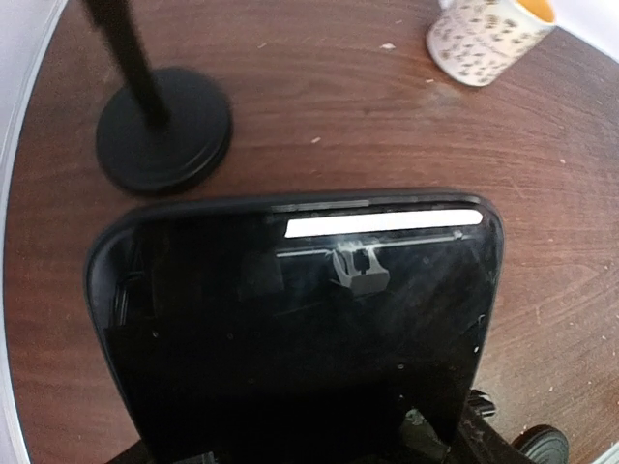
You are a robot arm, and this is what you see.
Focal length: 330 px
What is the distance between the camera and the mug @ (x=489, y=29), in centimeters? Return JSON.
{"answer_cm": 22}
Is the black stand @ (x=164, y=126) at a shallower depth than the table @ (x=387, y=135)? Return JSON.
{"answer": true}
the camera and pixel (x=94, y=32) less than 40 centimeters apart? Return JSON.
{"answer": true}
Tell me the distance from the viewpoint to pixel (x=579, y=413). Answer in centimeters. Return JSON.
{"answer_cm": 27}
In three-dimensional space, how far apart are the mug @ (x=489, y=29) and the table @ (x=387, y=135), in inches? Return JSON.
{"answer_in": 6}
